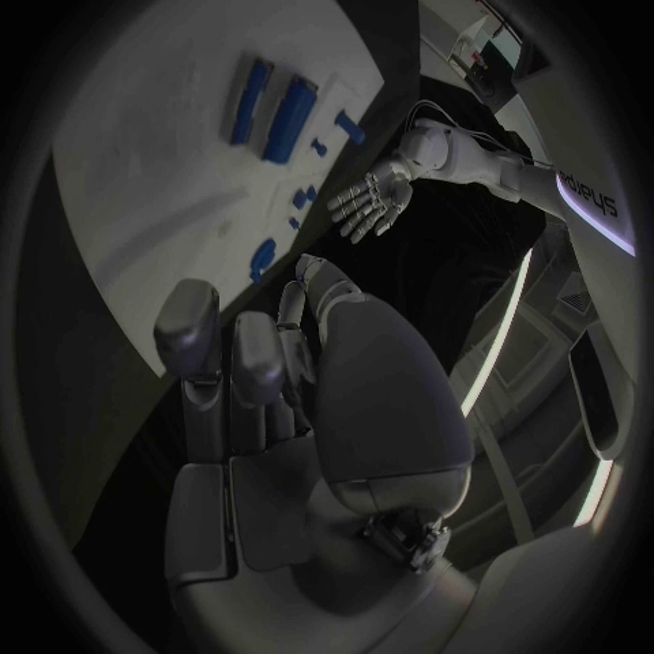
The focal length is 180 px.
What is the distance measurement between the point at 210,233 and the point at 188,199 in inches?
1.86

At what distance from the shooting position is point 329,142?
0.221 meters

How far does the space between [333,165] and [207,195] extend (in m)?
0.280

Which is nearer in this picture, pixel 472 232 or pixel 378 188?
pixel 378 188

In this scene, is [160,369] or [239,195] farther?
[160,369]

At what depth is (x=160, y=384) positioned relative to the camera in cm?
22.7

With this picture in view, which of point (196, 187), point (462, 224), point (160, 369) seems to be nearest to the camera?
point (196, 187)

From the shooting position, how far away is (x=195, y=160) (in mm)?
85

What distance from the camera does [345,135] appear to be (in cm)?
24.0

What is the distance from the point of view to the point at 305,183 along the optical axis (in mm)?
268

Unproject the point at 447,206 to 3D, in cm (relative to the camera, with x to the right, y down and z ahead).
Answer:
(74.5, -57.3, 85.7)

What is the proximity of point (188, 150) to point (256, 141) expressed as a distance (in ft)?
0.209

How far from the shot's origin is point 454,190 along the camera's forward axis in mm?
848

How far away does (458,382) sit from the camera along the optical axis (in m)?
2.679

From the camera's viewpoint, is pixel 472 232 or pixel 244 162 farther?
pixel 472 232

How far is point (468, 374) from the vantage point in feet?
8.681

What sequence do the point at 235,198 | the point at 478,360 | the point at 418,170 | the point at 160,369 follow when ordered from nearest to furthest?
the point at 235,198, the point at 160,369, the point at 418,170, the point at 478,360

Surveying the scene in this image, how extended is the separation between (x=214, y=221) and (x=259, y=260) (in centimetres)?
16.4

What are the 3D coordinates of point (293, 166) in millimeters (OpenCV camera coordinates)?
(-37, -165, 202)

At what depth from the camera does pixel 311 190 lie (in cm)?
26.4

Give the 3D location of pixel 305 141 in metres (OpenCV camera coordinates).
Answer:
(-0.020, -0.178, 0.177)

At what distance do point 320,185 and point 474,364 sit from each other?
3.717 m
